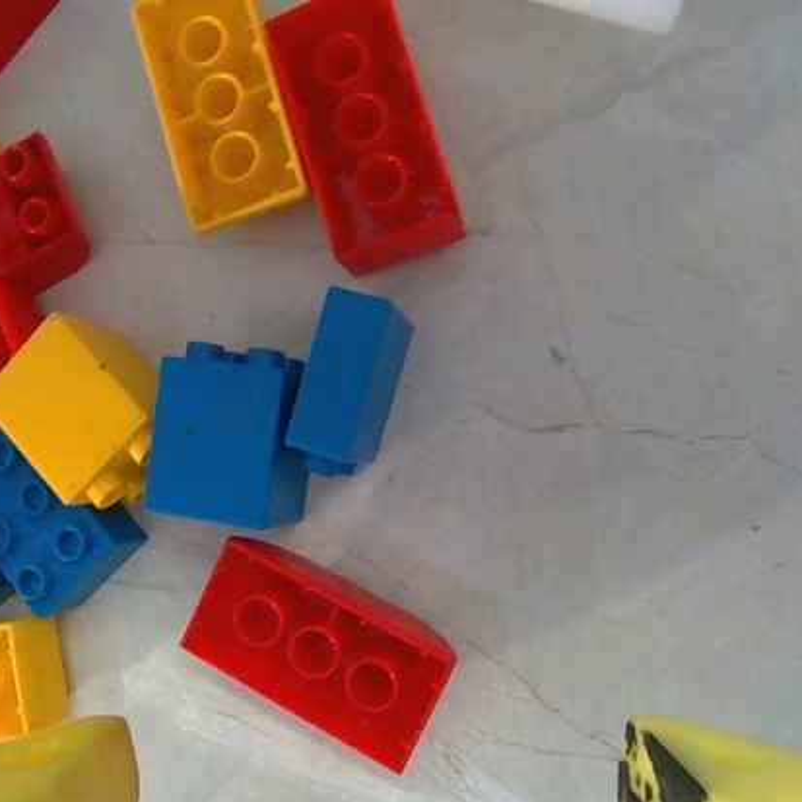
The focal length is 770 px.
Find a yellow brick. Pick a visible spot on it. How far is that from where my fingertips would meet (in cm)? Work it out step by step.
Where the fingertips would meet: at (376, 756), depth ~ 9.3 cm
Yellow brick: at (68, 399), depth ~ 19.1 cm
Ahead = object depth - fingertip depth = 19.1 - 9.3 = 9.8 cm
Right of the fingertips ~ -7.5 cm
Down from the fingertips ~ -5.3 cm
Total distance = sqrt(ahead**2 + right**2 + down**2) = sqrt(9.8**2 + (-7.5)**2 + (-5.3)**2) = 13.4 cm
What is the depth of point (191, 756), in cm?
21.8
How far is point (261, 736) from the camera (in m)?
0.213
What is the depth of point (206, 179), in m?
0.195
